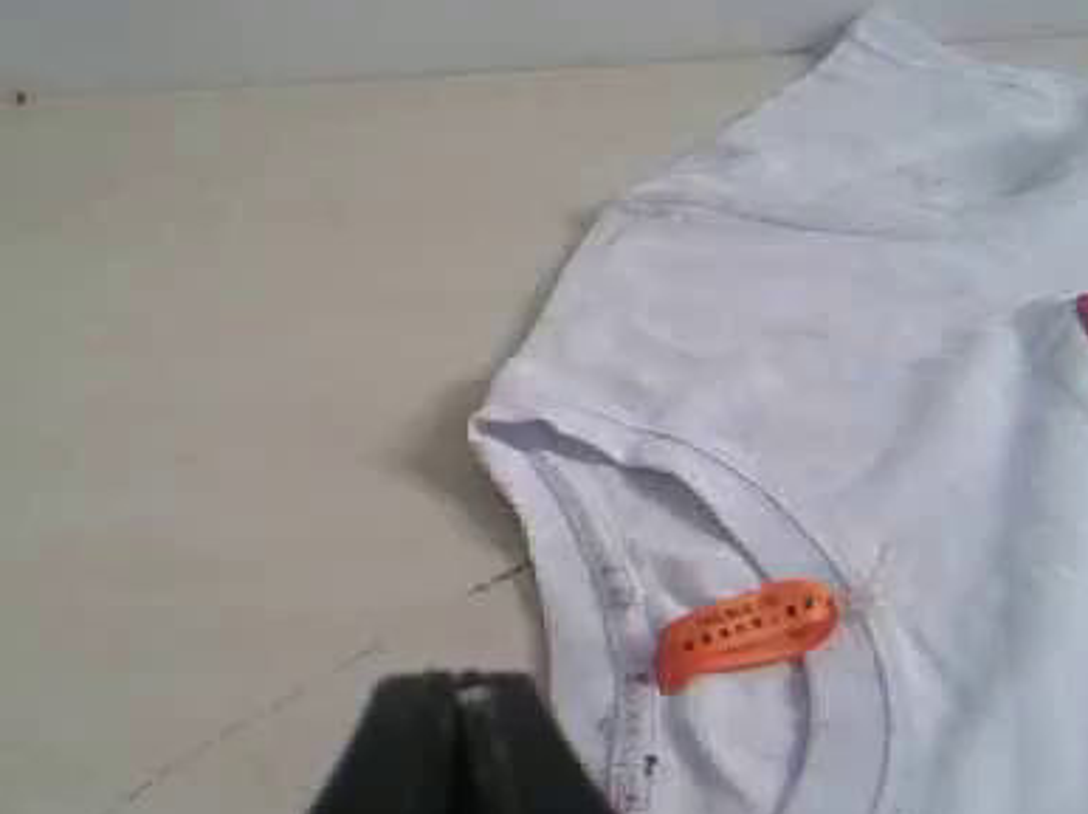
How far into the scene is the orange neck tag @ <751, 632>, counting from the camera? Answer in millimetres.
351 millimetres
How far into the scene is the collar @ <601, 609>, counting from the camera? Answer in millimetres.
374 millimetres
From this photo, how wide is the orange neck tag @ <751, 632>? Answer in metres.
0.019 metres
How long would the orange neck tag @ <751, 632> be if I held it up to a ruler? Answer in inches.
2.1 inches
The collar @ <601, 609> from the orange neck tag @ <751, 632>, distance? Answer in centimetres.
4.2 centimetres
